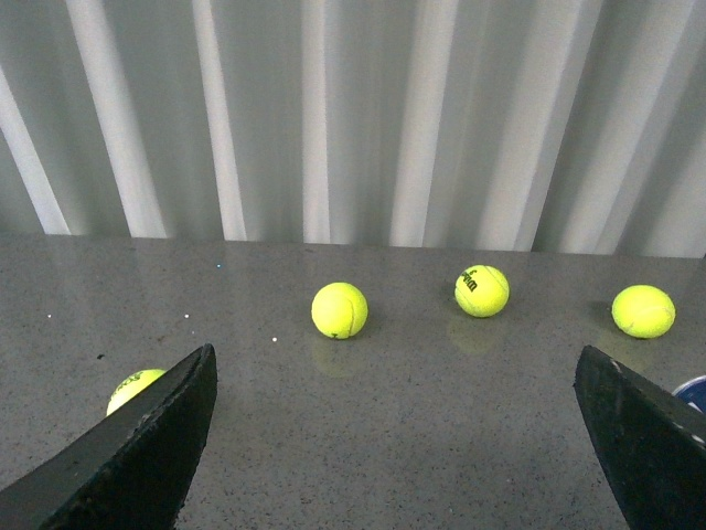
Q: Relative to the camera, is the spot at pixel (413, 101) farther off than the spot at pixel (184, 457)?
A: Yes.
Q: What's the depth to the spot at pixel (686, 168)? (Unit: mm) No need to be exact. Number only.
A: 686
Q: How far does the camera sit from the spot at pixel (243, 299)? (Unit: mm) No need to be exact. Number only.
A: 600
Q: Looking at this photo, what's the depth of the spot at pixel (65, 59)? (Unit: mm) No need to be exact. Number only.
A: 622
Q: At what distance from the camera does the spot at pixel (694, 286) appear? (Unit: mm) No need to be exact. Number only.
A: 690
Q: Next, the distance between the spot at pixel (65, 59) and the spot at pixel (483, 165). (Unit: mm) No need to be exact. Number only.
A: 636
